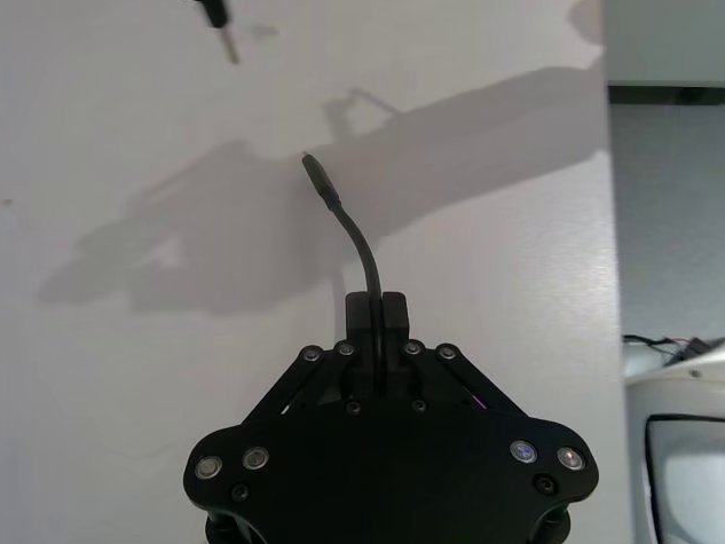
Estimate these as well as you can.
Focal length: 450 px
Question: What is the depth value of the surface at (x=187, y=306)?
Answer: 20.4 centimeters

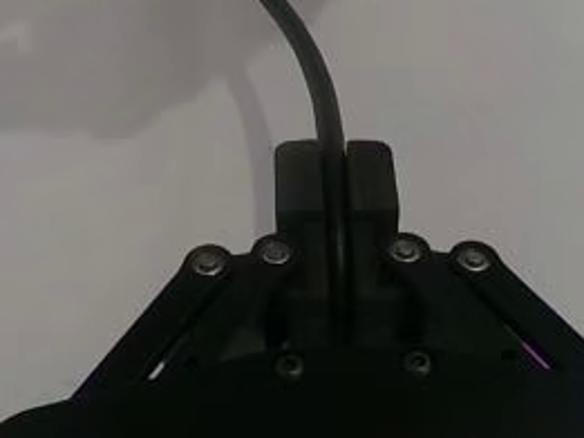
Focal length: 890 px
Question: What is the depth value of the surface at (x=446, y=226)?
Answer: 19.7 centimeters

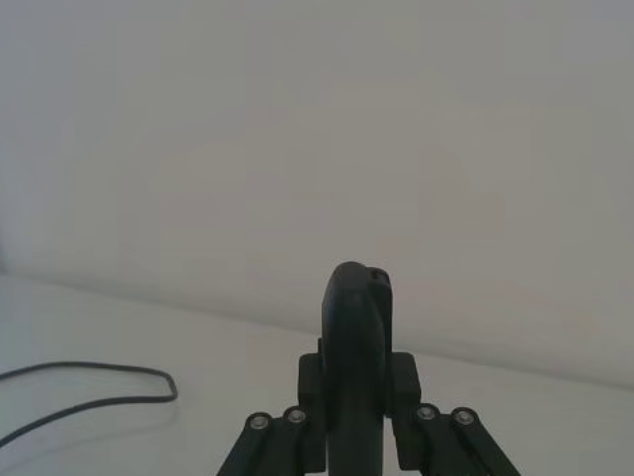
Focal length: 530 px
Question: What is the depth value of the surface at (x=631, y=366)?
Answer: 46.8 centimeters

